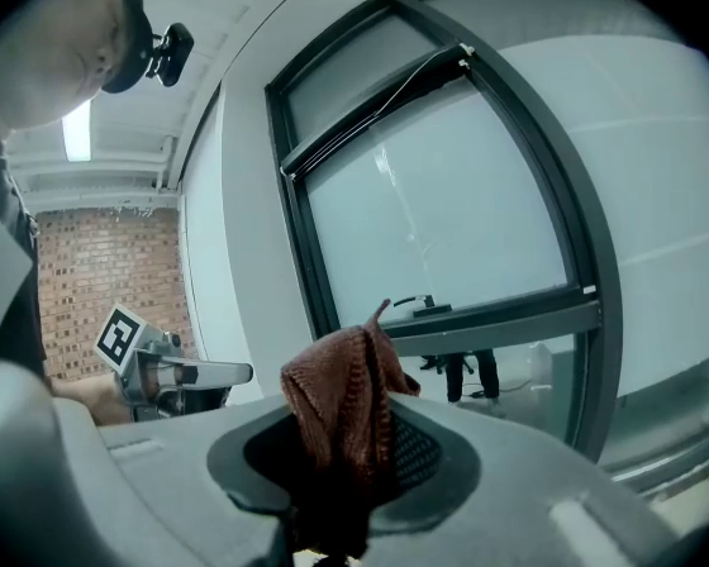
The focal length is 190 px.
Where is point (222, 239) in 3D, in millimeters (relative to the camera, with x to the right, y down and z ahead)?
(-489, -167, 616)

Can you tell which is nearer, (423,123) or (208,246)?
(423,123)

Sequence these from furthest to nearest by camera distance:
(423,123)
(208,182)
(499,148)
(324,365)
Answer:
(208,182) → (423,123) → (499,148) → (324,365)

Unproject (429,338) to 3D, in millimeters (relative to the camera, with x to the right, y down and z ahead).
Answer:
(220, 159, 524)

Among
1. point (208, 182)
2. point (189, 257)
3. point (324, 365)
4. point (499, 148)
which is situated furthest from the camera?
point (189, 257)

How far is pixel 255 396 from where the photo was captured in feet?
1.909

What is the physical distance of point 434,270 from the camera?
0.575 metres

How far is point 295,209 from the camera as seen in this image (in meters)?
0.792

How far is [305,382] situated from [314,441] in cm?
2.6

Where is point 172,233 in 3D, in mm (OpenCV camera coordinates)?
(-1742, -505, 1388)

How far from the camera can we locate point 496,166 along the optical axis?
0.440 m

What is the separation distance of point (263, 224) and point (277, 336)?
0.460m

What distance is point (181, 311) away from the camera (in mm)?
1326

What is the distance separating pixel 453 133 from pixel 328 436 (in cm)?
77.1

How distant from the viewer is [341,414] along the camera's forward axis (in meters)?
0.077

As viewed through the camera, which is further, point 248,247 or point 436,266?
point 248,247

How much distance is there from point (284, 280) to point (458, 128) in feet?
2.755

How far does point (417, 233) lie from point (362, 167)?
35.0cm

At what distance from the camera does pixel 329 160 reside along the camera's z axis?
779 mm

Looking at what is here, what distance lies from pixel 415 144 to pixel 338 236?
1.472ft

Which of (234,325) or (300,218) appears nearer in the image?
(234,325)

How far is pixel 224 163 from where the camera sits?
0.631 meters

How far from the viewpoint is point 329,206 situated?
0.797 m
